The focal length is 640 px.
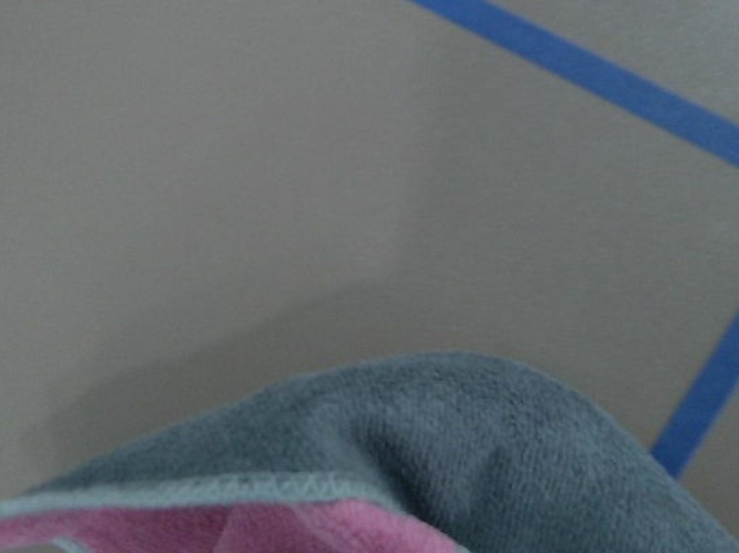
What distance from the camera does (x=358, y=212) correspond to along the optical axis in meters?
0.194

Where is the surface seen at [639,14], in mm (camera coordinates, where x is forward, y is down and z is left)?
(179, -75, -77)

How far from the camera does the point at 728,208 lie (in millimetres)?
173

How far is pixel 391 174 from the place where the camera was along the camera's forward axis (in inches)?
7.55

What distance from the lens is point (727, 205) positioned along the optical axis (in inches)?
6.82

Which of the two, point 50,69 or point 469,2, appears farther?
point 50,69

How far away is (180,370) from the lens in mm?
203

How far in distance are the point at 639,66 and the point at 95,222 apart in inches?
6.89

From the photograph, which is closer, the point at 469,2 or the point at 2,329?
the point at 469,2

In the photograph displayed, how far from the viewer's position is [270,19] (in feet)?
0.659

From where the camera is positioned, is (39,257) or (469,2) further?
(39,257)

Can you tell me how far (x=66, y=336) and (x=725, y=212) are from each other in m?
0.205

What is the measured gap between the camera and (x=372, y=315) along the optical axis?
19.2 cm

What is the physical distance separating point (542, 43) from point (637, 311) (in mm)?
82

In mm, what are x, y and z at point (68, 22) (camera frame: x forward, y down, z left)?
(215, -86, 102)

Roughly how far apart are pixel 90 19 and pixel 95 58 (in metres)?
0.014

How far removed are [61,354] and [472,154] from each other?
0.148 m

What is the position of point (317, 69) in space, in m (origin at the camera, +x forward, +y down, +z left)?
(0.197, -0.065, 0.016)

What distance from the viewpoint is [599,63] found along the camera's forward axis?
0.593ft

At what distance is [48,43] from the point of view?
0.709 ft
